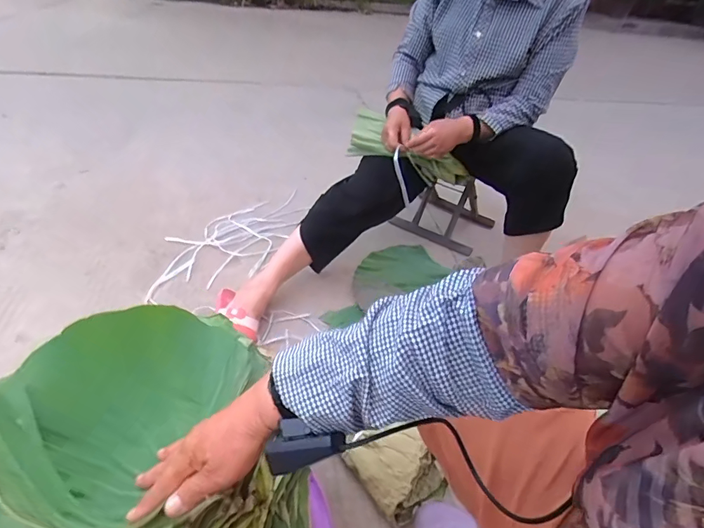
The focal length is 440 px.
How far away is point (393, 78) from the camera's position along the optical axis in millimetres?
1364

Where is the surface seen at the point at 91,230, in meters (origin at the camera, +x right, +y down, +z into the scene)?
(-0.846, -0.110, 1.416)

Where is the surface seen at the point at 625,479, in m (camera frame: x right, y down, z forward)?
(0.175, 0.137, 0.279)

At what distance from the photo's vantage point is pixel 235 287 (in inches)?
50.67

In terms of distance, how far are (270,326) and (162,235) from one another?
0.543m

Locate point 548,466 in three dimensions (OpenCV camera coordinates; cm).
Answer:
(21.9, 22.6, 48.9)

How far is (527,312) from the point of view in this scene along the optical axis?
0.991ft

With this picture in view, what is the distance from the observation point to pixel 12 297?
1157 mm

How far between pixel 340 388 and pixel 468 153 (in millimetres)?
928

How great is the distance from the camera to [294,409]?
38.4 centimetres

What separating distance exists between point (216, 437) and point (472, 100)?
115.9 centimetres

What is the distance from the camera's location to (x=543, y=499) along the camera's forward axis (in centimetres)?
48.4

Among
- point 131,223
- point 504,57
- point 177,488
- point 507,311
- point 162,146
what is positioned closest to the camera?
point 507,311

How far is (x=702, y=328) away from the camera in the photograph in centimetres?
22.7

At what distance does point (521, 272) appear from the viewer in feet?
1.041

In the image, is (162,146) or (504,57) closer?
(504,57)

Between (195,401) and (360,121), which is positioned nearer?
(195,401)

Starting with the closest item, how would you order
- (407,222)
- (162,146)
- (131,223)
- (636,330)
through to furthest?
1. (636,330)
2. (131,223)
3. (407,222)
4. (162,146)

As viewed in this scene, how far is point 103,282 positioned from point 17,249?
35.3cm

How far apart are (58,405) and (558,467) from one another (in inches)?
23.39

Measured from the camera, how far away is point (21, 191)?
1.599m

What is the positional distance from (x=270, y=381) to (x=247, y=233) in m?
1.126

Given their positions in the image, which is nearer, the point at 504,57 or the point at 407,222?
the point at 504,57
